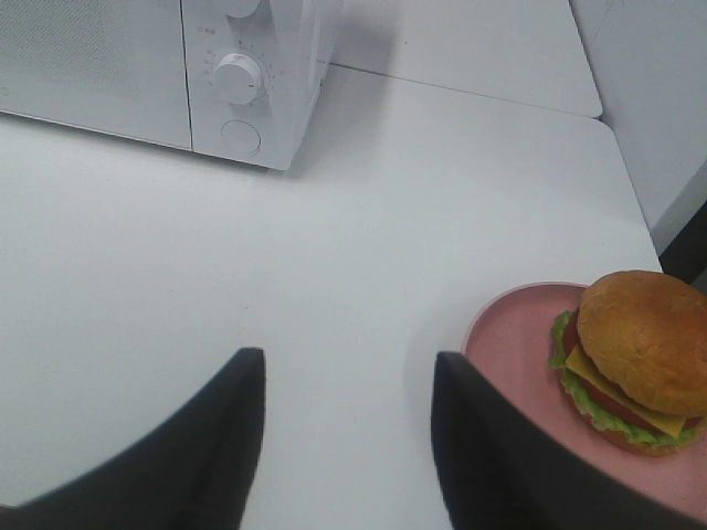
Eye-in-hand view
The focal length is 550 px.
Compute the norm of the vector from the burger at (630, 350) to the microwave at (217, 77). Report lengths in cm.
35.9 cm
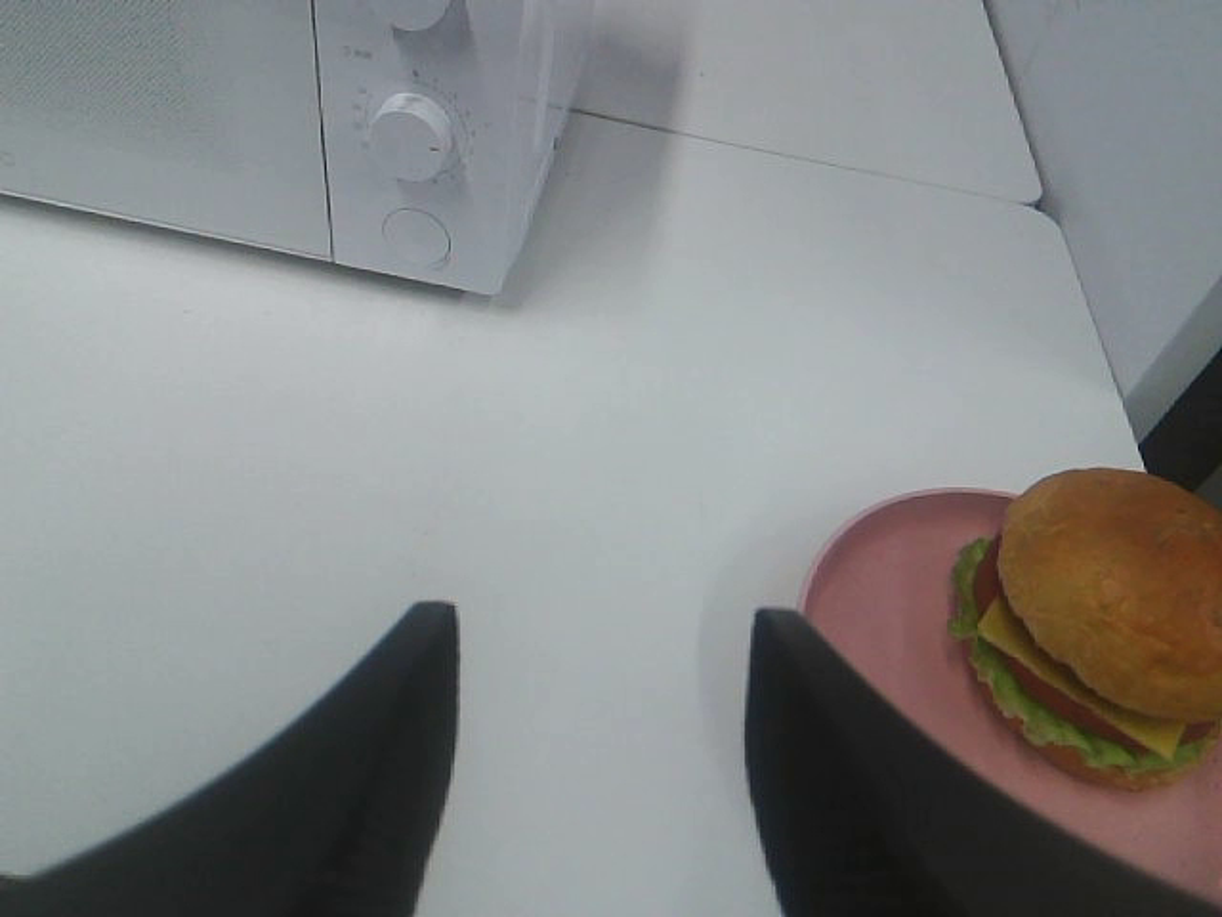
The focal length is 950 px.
Compute the norm of the vector from the microwave at (371, 134) to the pink plate at (875, 597). Report lengths in cm.
30.9 cm
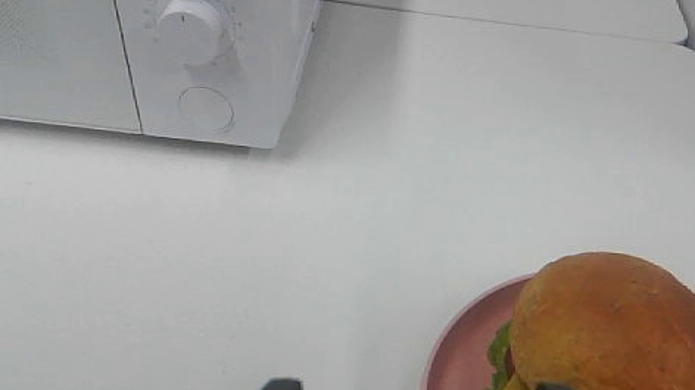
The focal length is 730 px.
Compute the norm of the vector from the microwave at (164, 25) to the round button at (206, 109). Report lengths in cm.
7.3 cm
